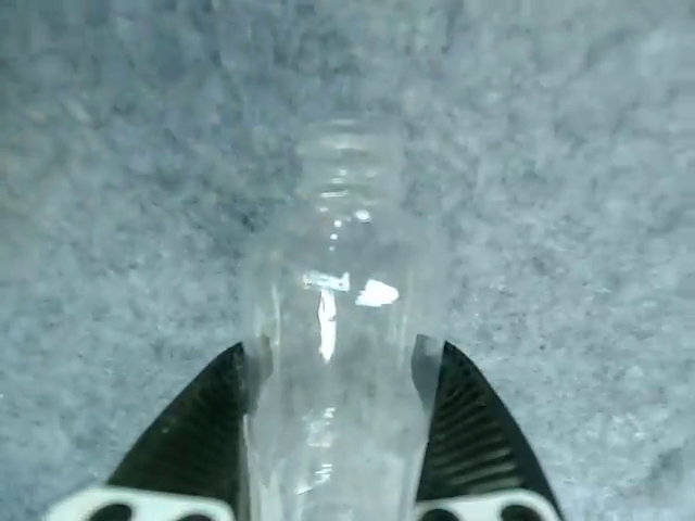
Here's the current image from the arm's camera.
> Which lies at a shorter distance from the camera: the spot at [675, 411] or the spot at [519, 186]? Tell me briefly.
The spot at [519, 186], by the look of it.
> quick q: the spot at [611, 262] under 9 centimetres from the cam? Write 1 for yes and 0 for no.
0
> distance camera the spot at [595, 126]
Tell me briefly.
It's about 11.5 centimetres away.
> When you look at this photo, can you tell me which of the two, the spot at [450, 28] or the spot at [163, 323], is positioned farther away from the camera that took it? Tell me briefly.
My answer is the spot at [163, 323].
